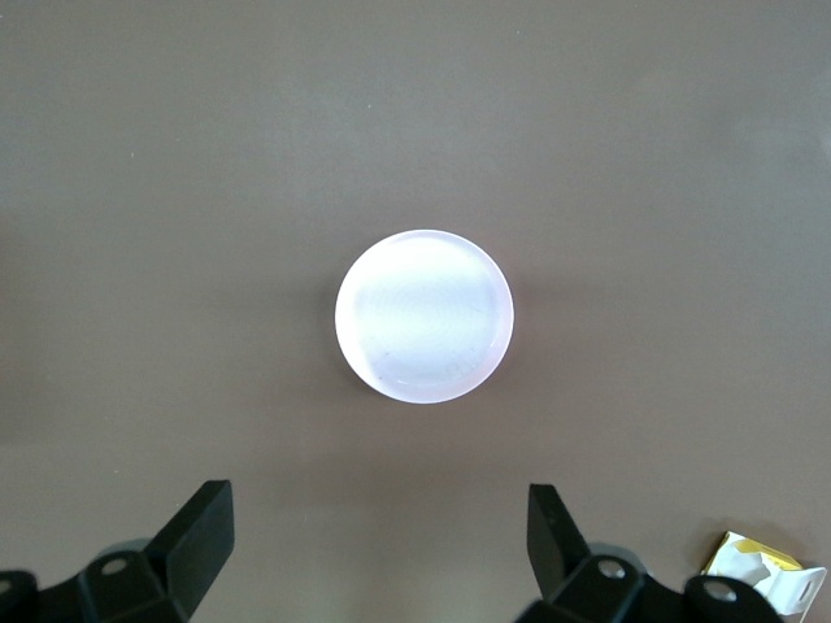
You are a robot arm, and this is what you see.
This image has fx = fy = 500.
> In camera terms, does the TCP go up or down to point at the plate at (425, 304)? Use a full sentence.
To point right at the plate, the image-frame shift for the gripper is up.
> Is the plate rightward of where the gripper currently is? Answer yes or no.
Yes.
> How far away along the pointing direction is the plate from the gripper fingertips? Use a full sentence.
Along the tool axis, the plate sits beyond the tool tip by 37.7 cm.
